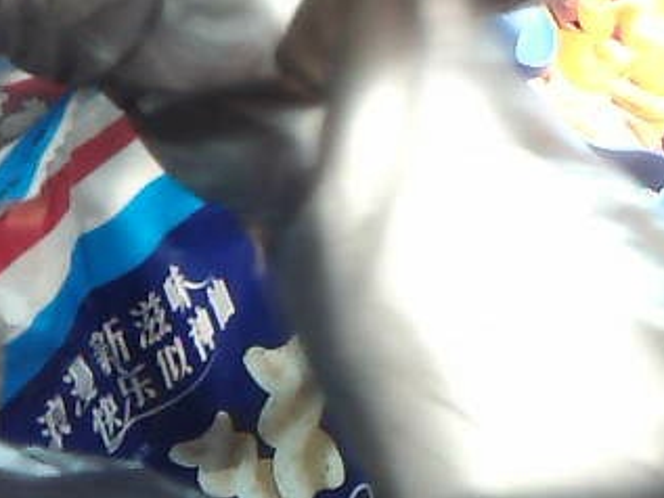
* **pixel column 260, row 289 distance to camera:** 216mm
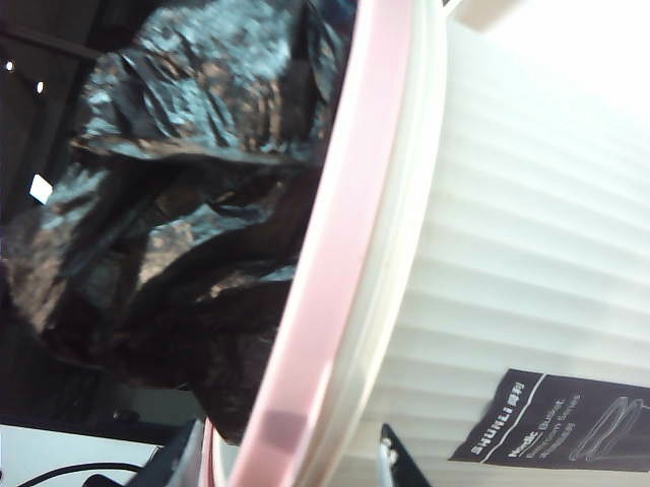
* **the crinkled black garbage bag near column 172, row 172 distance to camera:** 132mm
